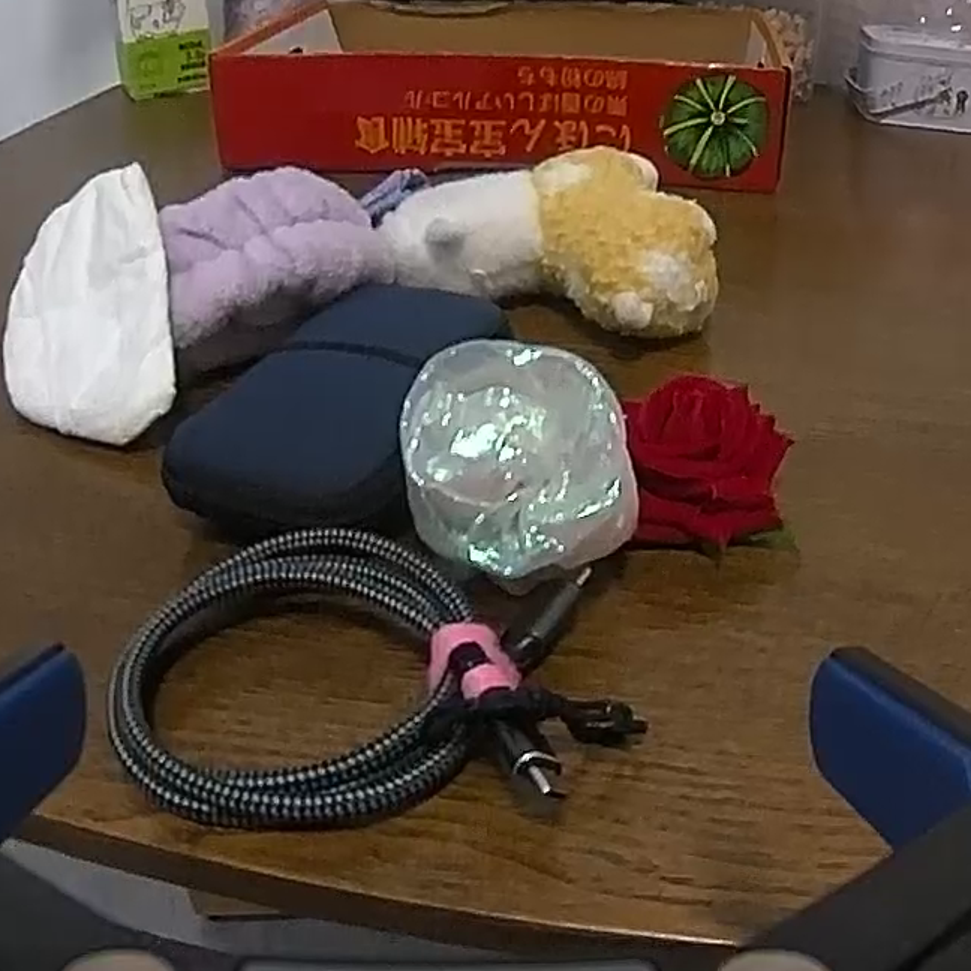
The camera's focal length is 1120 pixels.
Prompt: Splitting the image with a vertical line between the ball and the red rose at <705, 459>, is the red rose at <705, 459> in the left or right part?
Response: right

Prompt: If someone who confuses left with right were asked to point at the object on the right here, which would they point at, the red rose at <705, 459> or the ball?
Response: the ball

